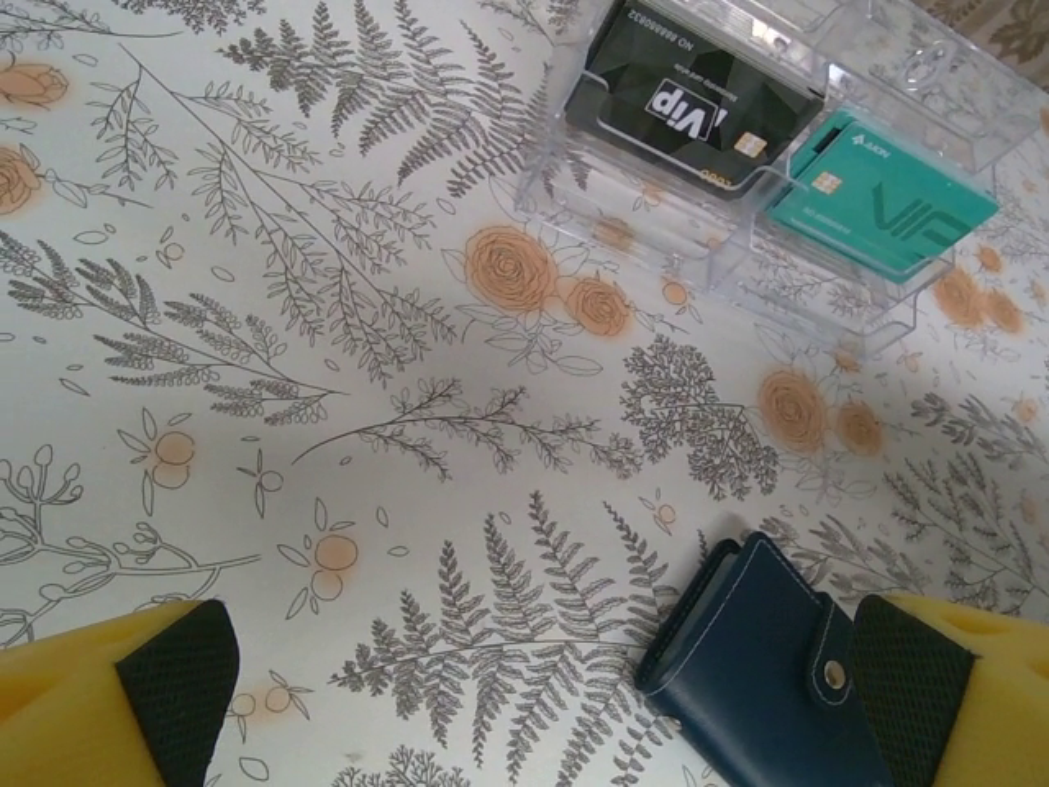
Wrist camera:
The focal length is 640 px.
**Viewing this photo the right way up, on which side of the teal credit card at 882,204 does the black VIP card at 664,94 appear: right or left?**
Left.

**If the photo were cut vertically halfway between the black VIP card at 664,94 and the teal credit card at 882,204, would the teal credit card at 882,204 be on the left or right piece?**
Right.

